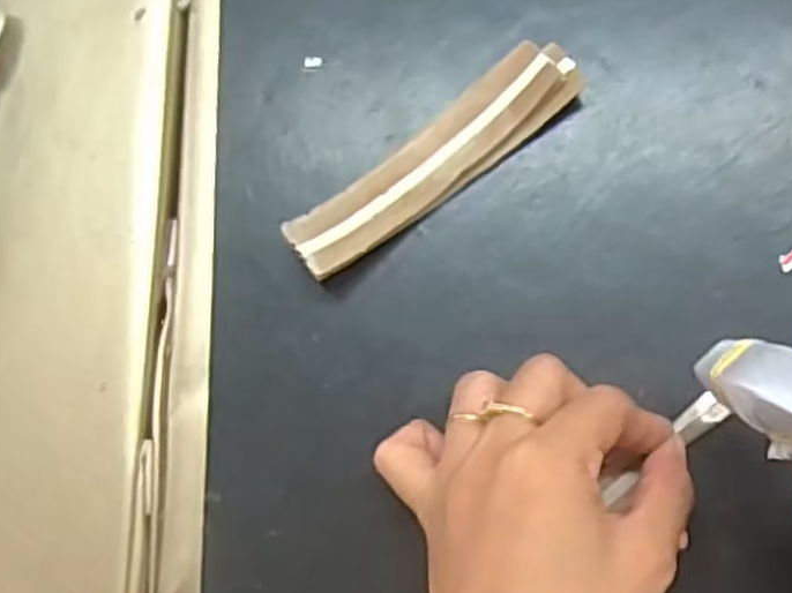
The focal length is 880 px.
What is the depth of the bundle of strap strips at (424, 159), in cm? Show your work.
Edges: (302, 260), (568, 58)
Actual size ≈ 12.8 cm
Size in pixels = √((568 − 302)² + (260 − 58)²) = 334 px
Depth = focal length × actual size / size in pixels = 880 × 12.8 / 334 = 33.7 cm
